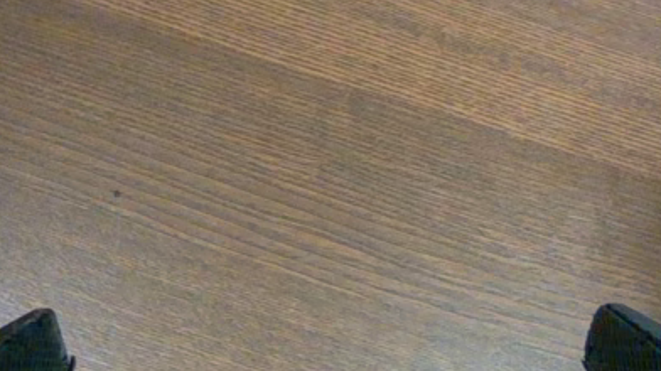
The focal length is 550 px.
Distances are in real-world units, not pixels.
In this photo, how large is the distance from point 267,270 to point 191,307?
0.04 m

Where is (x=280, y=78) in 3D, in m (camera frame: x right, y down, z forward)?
(-0.027, -0.058, 0.291)

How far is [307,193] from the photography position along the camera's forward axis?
0.960 feet

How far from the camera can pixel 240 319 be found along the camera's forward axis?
29.5 cm

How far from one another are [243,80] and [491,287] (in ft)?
0.56

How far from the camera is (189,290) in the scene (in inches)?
11.58

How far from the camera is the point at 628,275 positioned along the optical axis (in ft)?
0.96

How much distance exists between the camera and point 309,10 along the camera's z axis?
0.29 m

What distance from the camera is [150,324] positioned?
29.5cm

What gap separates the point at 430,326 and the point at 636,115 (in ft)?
0.52

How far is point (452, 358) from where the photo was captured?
0.967ft

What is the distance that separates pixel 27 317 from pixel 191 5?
0.770 ft

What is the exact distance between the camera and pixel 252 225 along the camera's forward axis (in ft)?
0.96

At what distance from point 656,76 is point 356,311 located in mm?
206

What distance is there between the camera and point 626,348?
3.39 inches

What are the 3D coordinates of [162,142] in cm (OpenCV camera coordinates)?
(-9.0, -2.3, 29.2)

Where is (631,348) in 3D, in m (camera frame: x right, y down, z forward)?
(0.046, 0.025, 0.085)

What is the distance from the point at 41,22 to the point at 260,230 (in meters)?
0.16
